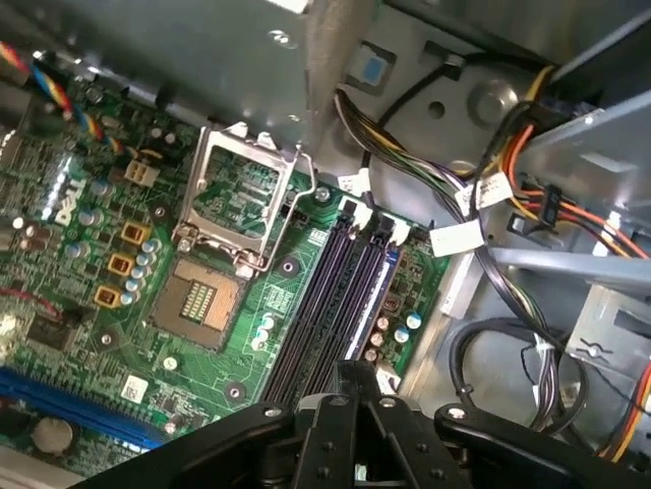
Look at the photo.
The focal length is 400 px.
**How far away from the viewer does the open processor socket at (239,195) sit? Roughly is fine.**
Roughly 22 centimeters from the viewpoint.

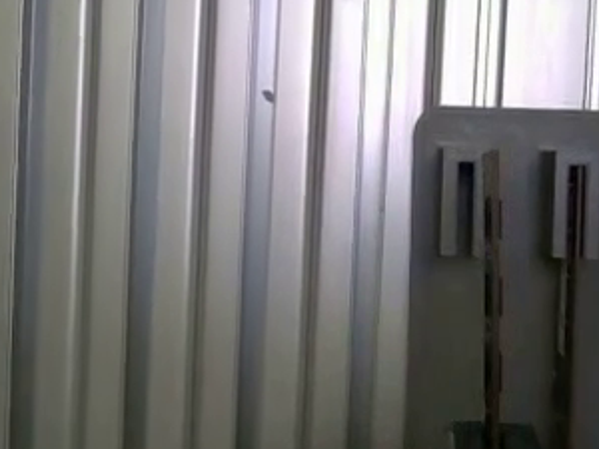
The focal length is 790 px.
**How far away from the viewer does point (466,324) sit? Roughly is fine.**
Roughly 27 centimeters from the viewpoint.

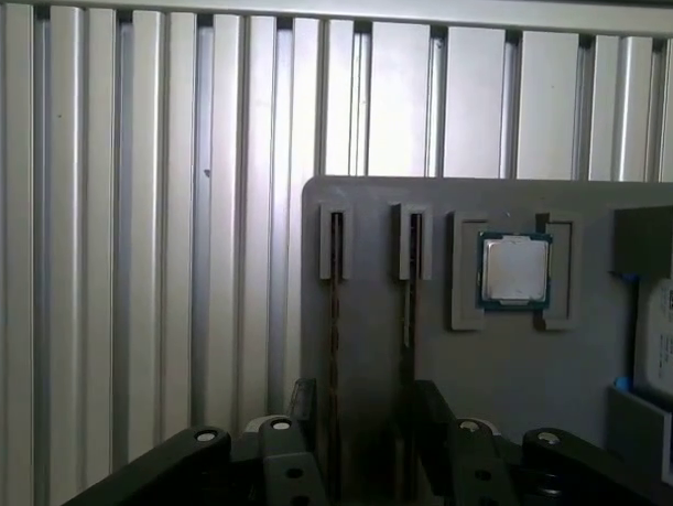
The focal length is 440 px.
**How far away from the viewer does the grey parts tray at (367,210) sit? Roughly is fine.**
Roughly 22 centimeters from the viewpoint.

